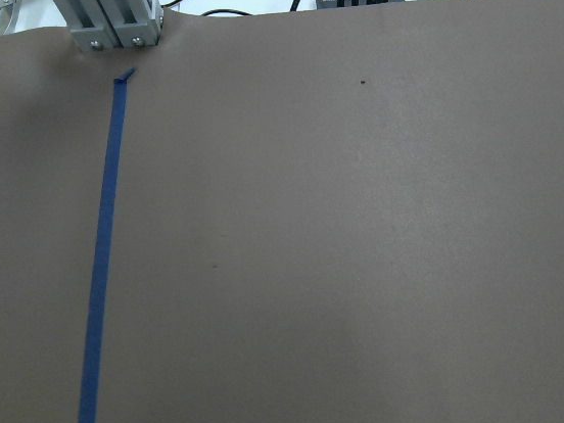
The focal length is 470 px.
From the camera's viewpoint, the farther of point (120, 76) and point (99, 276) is point (120, 76).
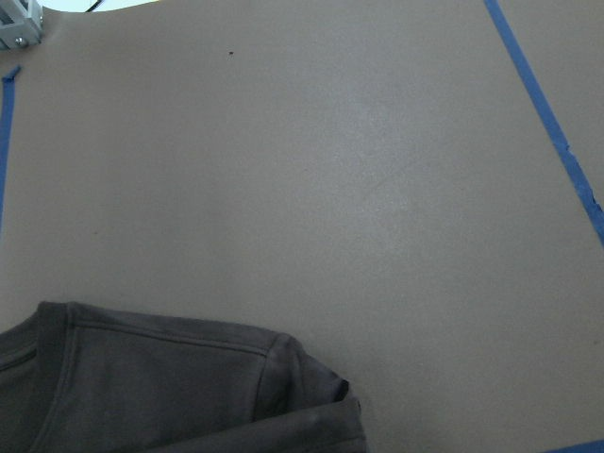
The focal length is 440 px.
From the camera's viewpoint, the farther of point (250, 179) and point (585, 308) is point (250, 179).
